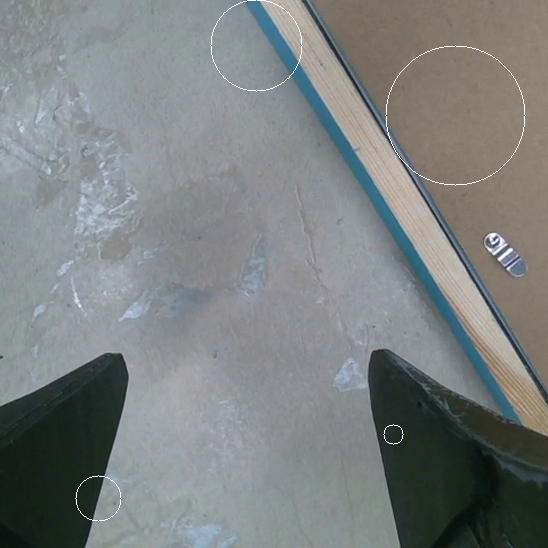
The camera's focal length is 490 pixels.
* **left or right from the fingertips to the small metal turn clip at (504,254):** Right.
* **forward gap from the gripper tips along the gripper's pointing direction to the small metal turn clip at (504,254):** 0.071 meters.
